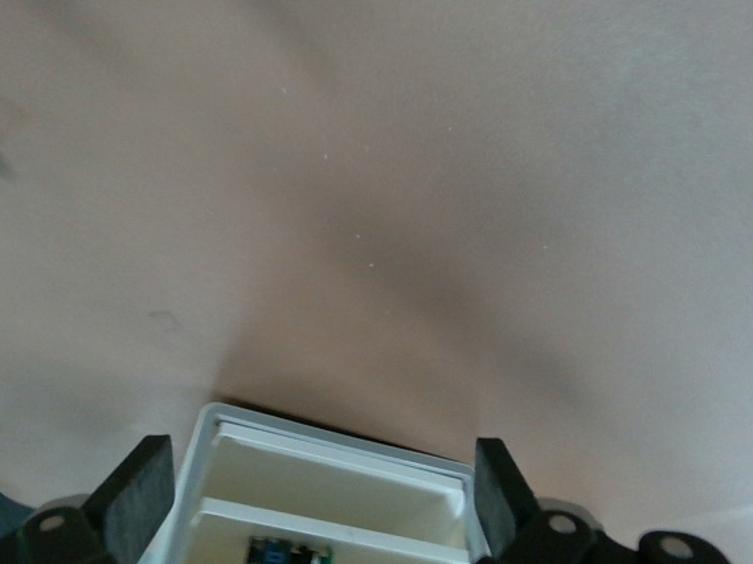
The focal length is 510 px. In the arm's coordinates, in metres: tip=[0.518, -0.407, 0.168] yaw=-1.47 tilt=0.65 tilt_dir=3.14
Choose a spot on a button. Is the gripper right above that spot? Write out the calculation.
Button: at (281, 559)
Where the gripper would land: (359, 174)
Error right in the picture ≈ -0.065 m
Error up in the picture ≈ -0.323 m
Picture right, in the arm's axes = (cos(yaw), sin(yaw)) = (cos(-1.47), sin(-1.47)) = (0.101, -0.995)
Picture up, in the arm's axes = (-sin(yaw), cos(yaw)) = (0.995, 0.101)
Move = error right × picture right + error up × picture up = -0.065 × (0.101, -0.995) + (-0.323) × (0.995, 0.101) = (-0.328, 0.032) m
Goal = tip + move = (0.518, -0.407) + (-0.328, 0.032) = (0.190, -0.375) m
Length of the move = √((-0.328)² + 0.032²) = 0.330 m
Lined up (within 0.02 m)? 0.330 ≥ 0.02, so no
